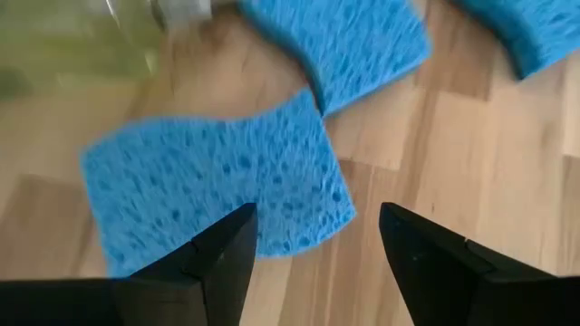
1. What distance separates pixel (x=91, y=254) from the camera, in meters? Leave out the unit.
0.132
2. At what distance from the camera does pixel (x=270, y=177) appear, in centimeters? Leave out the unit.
12.7
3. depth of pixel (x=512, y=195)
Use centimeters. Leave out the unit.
15.3
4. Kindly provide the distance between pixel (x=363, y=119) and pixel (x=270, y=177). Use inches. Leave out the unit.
2.4
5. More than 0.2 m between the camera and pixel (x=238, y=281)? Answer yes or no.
no
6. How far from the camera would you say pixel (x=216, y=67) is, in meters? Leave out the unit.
0.152
